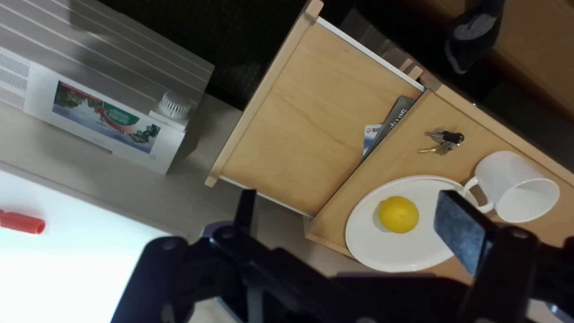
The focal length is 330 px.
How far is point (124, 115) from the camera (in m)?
0.684
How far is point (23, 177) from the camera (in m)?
0.574
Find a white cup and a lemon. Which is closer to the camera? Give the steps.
White cup: at (507, 184), depth: about 53.8 cm
Lemon: at (398, 214), depth: about 61.1 cm
Depths: 53.8 < 61.1
Answer: white cup
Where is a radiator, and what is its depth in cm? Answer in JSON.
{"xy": [112, 112], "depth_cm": 68.1}
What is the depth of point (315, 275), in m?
0.088
